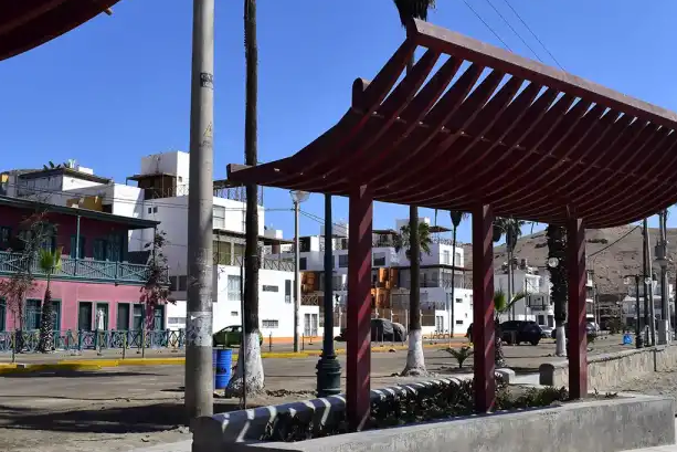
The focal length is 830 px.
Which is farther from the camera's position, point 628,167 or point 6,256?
point 6,256

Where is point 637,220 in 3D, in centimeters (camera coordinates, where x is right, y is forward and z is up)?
(465, 1265, 9)

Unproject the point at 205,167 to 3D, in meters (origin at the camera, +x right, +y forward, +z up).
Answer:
(-1.79, 11.25, 0.79)

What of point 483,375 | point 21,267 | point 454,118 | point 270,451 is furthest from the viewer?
point 21,267

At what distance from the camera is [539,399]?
11058mm

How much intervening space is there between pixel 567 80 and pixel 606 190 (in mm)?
2962

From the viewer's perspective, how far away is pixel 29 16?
169 inches

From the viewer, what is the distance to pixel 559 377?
16006 millimetres

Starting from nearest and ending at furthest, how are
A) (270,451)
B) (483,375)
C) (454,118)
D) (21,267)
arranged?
(270,451), (454,118), (483,375), (21,267)

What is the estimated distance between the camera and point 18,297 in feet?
120

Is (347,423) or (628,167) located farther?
(628,167)

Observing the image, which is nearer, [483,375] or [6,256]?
[483,375]

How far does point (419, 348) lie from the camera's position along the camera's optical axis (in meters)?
22.0

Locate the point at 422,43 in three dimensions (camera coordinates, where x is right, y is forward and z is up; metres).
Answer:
(0.68, 6.70, 1.48)

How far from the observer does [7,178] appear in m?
64.9

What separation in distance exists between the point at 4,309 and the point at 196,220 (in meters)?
30.8

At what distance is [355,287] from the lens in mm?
8465

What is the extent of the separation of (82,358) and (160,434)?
22.6m

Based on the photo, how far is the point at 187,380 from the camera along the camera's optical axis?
11.0m

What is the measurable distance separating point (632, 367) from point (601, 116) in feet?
45.5

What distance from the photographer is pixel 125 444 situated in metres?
10.8

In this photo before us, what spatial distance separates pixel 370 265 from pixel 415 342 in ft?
44.3

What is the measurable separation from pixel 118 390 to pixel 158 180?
4826cm
